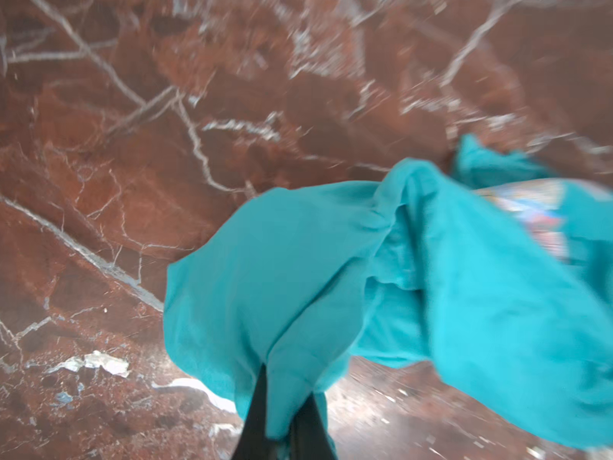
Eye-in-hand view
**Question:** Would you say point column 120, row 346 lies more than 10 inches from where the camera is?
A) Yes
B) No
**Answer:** B)

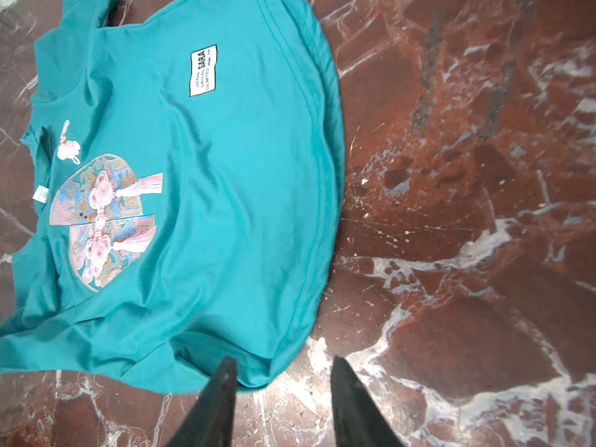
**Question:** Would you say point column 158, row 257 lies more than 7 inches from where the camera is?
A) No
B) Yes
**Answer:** B)

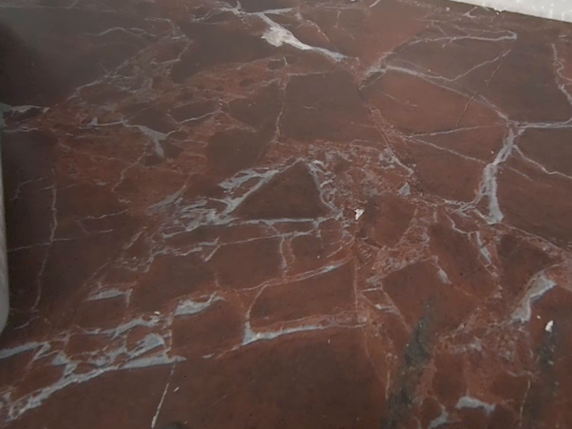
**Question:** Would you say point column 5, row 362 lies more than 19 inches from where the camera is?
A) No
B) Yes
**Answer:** A)

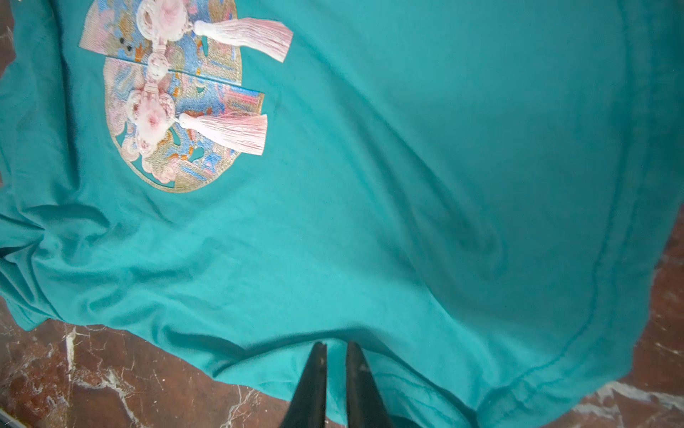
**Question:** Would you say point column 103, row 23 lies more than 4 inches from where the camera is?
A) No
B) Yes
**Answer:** B)

